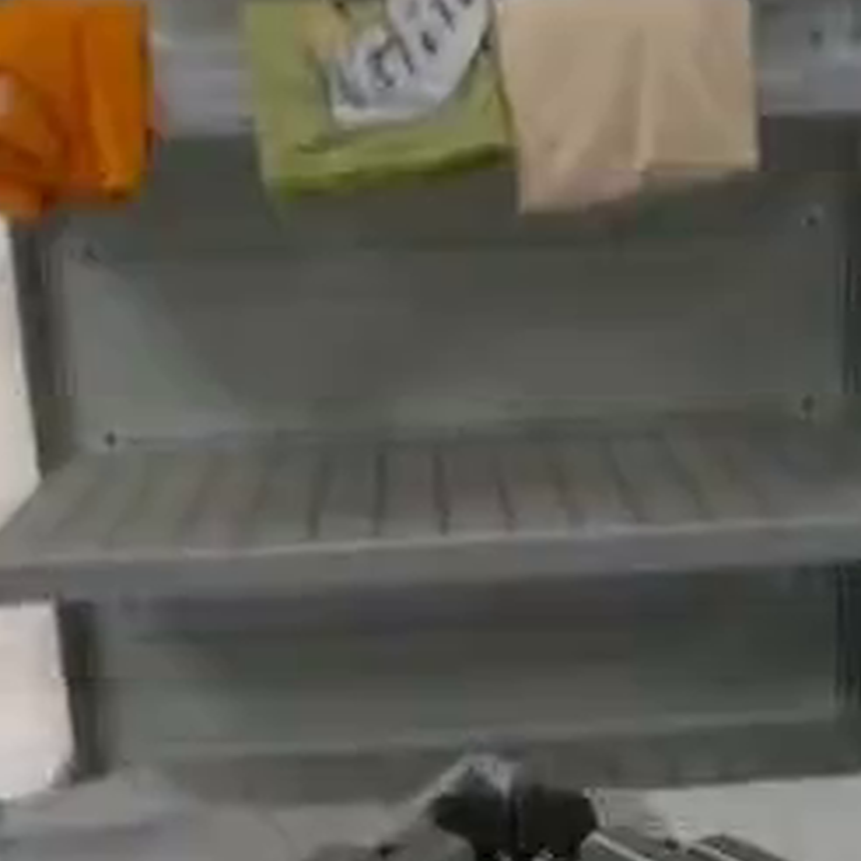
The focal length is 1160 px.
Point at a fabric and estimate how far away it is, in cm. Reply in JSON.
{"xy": [628, 57], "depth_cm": 87.4}
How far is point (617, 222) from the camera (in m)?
1.269
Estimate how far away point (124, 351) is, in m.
1.294
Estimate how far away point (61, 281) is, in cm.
126.5
